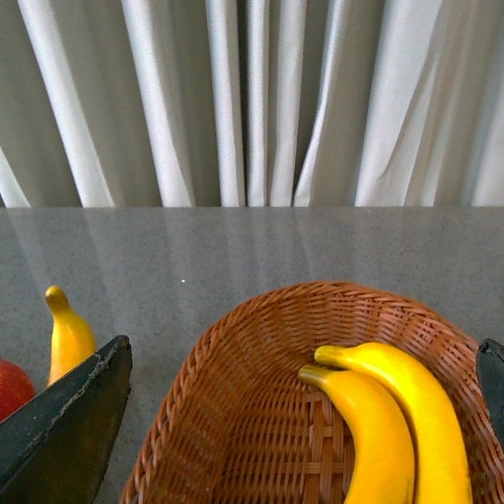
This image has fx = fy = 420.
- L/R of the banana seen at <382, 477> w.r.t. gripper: right
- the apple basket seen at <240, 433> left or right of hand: left
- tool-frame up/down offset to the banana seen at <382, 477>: down by 17.4 centimeters
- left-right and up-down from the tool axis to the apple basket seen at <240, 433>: left by 3.1 centimeters, down by 21.5 centimeters
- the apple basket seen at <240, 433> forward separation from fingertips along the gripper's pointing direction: 13.9 centimeters
